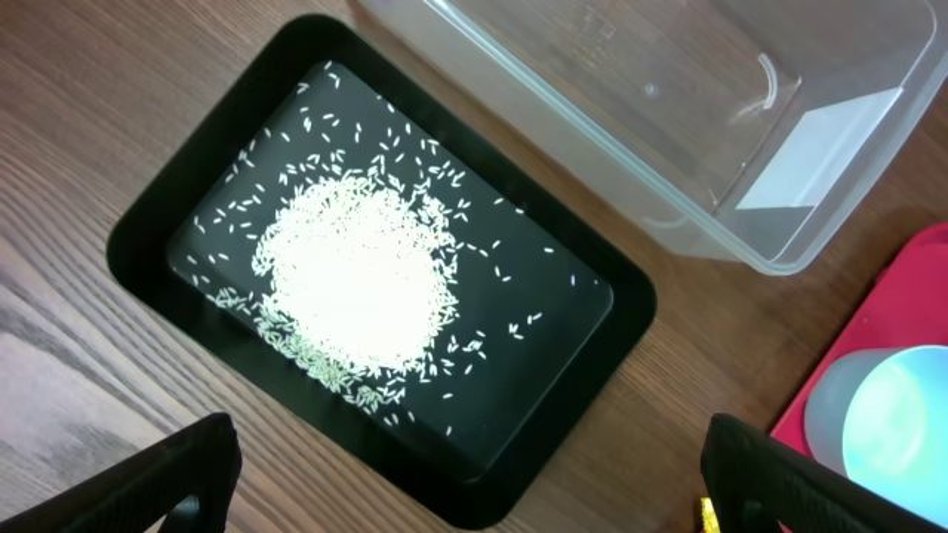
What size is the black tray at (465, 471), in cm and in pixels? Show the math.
Actual size ~ 27.0 cm
Edges: (200, 128), (567, 429)
Apparent size = sqrt((567 - 200)**2 + (429 - 128)**2) = 475 px
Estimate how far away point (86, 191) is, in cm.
28.6
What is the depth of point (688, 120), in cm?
33.0
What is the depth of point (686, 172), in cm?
33.0
